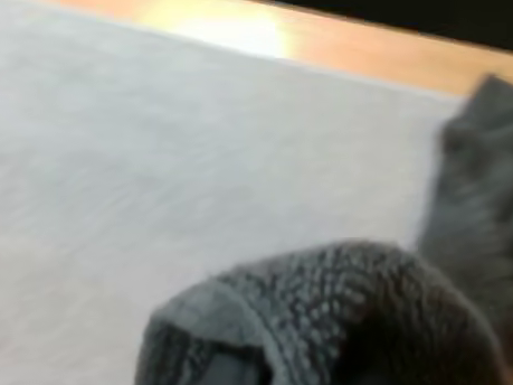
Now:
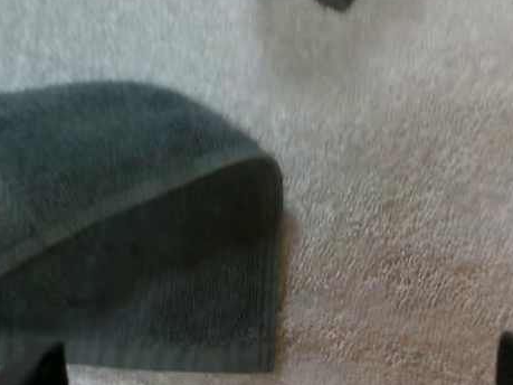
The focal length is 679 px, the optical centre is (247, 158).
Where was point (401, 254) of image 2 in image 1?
out of view
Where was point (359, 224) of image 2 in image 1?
out of view
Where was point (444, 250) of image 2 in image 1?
out of view
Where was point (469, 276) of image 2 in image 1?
out of view
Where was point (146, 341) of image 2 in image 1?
out of view
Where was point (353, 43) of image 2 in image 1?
out of view
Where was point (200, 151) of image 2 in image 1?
out of view
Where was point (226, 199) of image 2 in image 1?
out of view
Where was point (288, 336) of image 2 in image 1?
out of view
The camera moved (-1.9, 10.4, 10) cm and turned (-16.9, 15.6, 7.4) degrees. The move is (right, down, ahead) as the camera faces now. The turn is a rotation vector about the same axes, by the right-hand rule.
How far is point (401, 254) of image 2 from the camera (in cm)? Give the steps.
Match in image 1: out of view, so can't triangulate
Depth ≈ 33.5 cm
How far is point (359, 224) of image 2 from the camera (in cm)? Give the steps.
Match in image 1: out of view, so can't triangulate
Depth ≈ 33.8 cm
